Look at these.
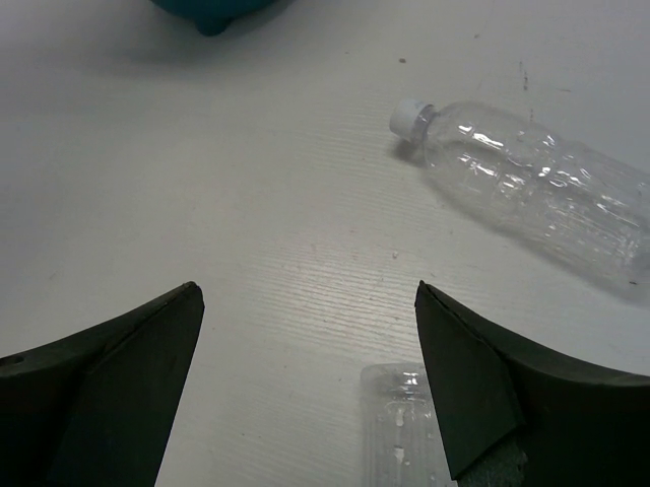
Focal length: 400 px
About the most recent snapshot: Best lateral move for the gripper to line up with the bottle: right.
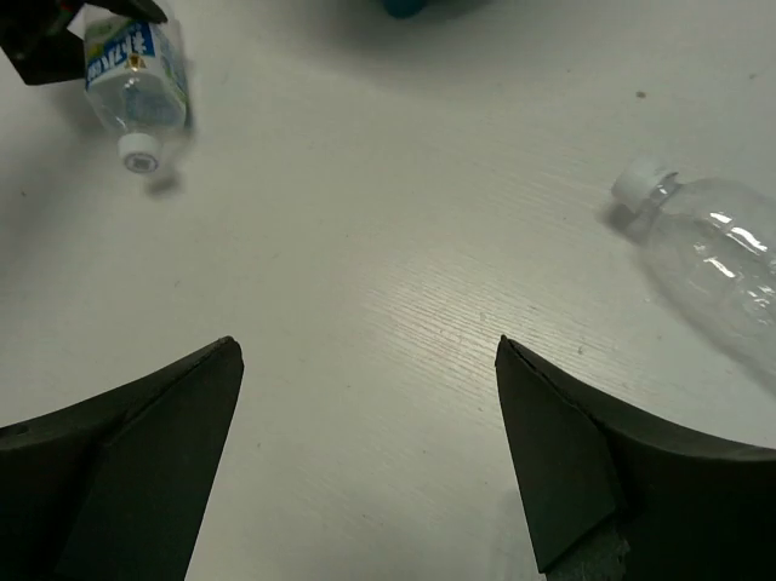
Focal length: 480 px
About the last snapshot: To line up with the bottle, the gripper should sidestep left.
